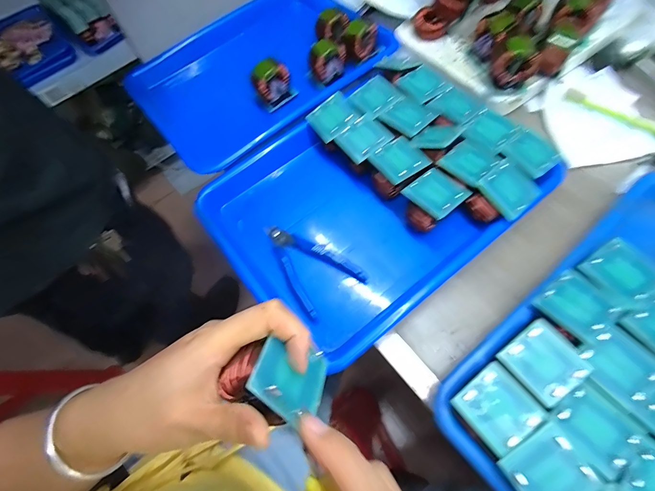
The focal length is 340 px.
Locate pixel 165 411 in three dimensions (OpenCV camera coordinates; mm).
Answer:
(-81, 82, 167)

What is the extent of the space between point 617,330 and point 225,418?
0.919 feet

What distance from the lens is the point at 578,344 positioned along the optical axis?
0.837 feet

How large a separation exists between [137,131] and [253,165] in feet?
3.574

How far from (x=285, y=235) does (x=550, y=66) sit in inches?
13.63

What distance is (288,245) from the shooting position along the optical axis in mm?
365

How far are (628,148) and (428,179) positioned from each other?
250 mm

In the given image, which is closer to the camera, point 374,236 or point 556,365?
point 556,365

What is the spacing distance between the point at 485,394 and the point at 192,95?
58.1 cm

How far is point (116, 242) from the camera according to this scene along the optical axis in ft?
1.469

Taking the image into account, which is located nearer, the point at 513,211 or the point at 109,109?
the point at 513,211

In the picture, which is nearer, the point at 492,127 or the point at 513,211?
the point at 513,211

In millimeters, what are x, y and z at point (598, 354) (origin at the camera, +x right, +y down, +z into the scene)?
(198, 80, 246)

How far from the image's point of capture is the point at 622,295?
0.263 meters

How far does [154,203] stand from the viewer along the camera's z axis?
4.602 feet

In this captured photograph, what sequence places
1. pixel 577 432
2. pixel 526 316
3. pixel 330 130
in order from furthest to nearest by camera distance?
1. pixel 330 130
2. pixel 526 316
3. pixel 577 432

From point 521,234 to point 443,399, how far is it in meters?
0.191

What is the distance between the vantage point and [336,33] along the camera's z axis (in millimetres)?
471

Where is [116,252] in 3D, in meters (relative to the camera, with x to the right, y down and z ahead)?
(-0.279, 0.010, 0.445)

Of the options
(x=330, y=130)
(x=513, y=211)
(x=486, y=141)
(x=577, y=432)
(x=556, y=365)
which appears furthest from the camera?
(x=330, y=130)

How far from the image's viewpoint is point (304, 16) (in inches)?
22.70

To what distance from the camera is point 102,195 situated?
16.58 inches

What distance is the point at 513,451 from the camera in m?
0.227
